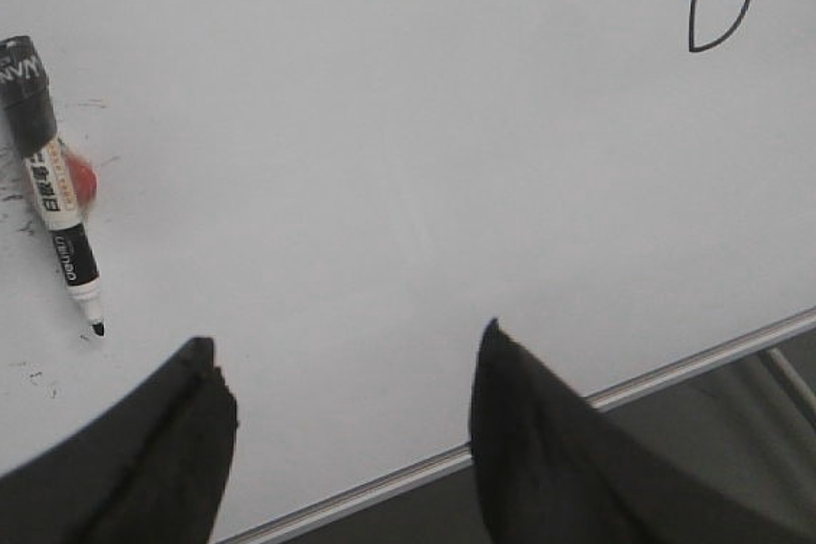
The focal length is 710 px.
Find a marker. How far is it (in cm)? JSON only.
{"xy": [13, 62], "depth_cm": 28.2}
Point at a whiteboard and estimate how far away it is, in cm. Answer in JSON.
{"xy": [372, 134], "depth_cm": 37.1}
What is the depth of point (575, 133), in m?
0.410
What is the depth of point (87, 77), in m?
0.318
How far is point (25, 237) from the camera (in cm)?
33.4
